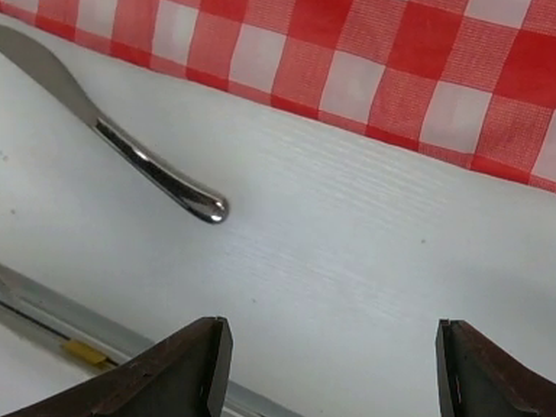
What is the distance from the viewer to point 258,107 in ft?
1.10

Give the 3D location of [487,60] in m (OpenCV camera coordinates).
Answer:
(0.098, -0.070, 0.263)

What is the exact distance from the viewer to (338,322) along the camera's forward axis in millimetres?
331

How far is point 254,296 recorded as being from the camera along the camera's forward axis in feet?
1.17

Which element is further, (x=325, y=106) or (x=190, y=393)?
(x=325, y=106)

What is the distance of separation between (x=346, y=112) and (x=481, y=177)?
0.08 m

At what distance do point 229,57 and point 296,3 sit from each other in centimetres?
4.7

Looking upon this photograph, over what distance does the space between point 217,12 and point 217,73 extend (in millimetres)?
32

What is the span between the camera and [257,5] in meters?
0.32

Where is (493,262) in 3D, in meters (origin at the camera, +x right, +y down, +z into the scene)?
(0.112, 0.028, 0.284)

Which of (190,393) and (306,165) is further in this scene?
(306,165)

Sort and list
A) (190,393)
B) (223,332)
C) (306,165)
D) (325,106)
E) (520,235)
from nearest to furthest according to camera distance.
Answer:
(190,393) → (223,332) → (520,235) → (325,106) → (306,165)

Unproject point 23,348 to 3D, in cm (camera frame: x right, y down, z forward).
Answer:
(-19.2, 10.7, 45.1)

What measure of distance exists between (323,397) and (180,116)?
7.61 inches

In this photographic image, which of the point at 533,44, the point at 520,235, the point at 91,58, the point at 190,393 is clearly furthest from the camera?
the point at 91,58

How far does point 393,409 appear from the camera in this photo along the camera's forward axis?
322 millimetres

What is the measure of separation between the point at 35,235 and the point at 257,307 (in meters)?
0.19

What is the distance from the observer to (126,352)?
414 millimetres

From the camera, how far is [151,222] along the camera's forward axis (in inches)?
15.14

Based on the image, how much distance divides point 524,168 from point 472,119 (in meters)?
0.03

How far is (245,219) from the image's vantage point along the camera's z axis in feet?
1.15

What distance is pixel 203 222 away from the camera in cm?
36.5
